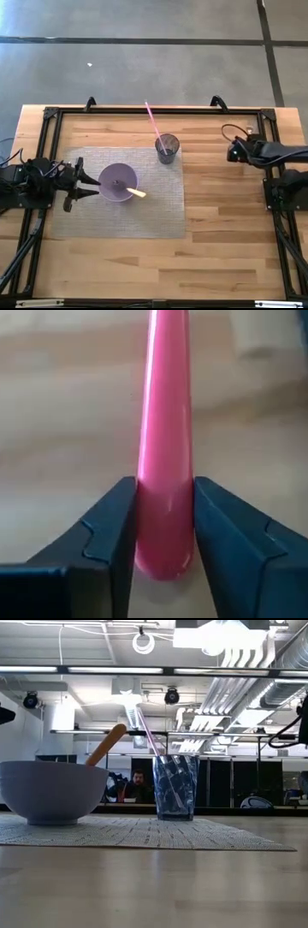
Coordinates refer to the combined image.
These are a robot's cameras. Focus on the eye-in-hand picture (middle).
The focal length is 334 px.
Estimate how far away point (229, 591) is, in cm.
7.5
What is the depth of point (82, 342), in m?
0.12
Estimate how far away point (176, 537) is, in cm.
9.5
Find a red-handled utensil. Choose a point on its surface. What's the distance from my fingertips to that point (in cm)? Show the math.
Where the fingertips would meet: at (166, 491), depth ≈ 10.9 cm
Red-handled utensil: at (167, 402), depth ≈ 10.3 cm
Ahead = object depth − fingertip depth = 10.3 − 10.9 = -0.6 cm
Right of the fingertips ≈ 0.0 cm
Down from the fingertips ≈ -2.8 cm
Distance = √(ahead² + right² + down²) = √((-0.6)² + 0.0² + (-2.8)²) = 2.9 cm
